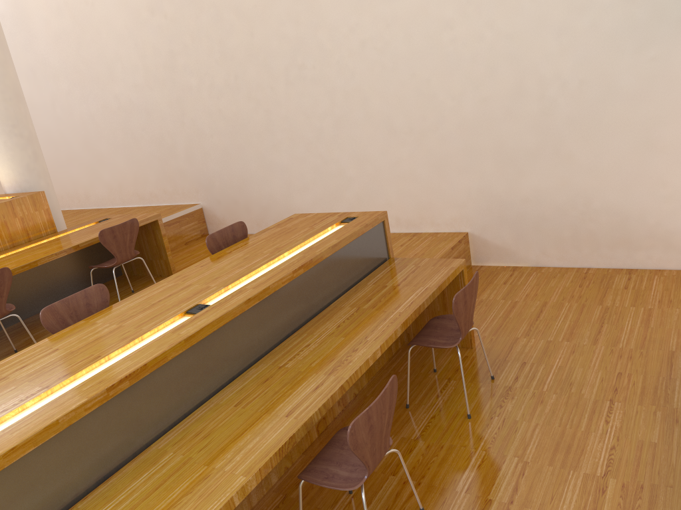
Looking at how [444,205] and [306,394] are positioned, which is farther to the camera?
[444,205]

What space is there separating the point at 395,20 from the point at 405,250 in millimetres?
1913

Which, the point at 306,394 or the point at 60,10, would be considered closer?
the point at 306,394

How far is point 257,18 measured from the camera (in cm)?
556

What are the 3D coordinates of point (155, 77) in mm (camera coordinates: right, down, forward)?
(-2025, -1952, 6470)

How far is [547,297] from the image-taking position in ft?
14.3

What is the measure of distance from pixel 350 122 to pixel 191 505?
4109 mm

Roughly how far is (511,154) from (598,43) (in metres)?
1.01

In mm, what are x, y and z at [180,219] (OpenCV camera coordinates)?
(-1767, -393, 6515)

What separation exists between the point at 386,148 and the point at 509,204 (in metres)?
1.21

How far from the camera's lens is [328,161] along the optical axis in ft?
18.7

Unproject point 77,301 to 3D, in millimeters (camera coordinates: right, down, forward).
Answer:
(-1341, 236, 3007)

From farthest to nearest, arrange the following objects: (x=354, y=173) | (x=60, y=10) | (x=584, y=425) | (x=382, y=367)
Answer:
(x=60, y=10), (x=354, y=173), (x=382, y=367), (x=584, y=425)

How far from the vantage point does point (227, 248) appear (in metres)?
3.69

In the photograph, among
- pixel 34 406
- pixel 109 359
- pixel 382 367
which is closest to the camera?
pixel 34 406

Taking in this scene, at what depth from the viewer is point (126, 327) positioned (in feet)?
8.73

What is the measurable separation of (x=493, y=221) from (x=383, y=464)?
2.77 meters

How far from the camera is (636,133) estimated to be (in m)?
4.27

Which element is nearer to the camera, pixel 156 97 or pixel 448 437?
pixel 448 437

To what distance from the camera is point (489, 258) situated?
519 cm

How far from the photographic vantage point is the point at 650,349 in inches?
135

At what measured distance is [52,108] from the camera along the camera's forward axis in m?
7.57

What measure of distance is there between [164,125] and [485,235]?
3814mm
